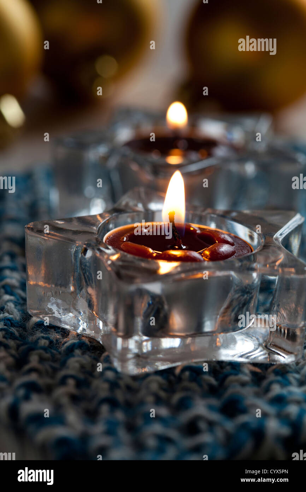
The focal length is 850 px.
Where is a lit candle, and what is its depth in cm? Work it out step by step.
Pixel: (176, 234)
Edges: (110, 231), (251, 247)
Apparent span = √((251 - 110)² + (247 - 231)²) = 142 px
True span ≈ 3.6 cm
Distance from the camera = focal length · true span / apparent span = 850 · 3.6 / 142 = 21.5 cm
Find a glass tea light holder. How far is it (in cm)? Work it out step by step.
Pixel: (177, 147)
Edges: (109, 159), (268, 132)
Apparent span = √((268 - 109)² + (159 - 132)²) = 161 px
True span ≈ 5.6 cm
Distance from the camera = focal length · true span / apparent span = 850 · 5.6 / 161 = 29.6 cm
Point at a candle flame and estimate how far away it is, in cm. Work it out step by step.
Pixel: (175, 199)
Edges: (175, 222), (177, 171)
Apparent span = √((177 - 175)² + (222 - 171)²) = 51 px
True span ≈ 1.3 cm
Distance from the camera = focal length · true span / apparent span = 850 · 1.3 / 51 = 21.7 cm
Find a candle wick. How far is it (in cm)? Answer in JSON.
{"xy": [175, 230], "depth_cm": 20.7}
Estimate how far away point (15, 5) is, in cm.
32.5
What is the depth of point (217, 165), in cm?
27.4
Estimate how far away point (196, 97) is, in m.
0.40
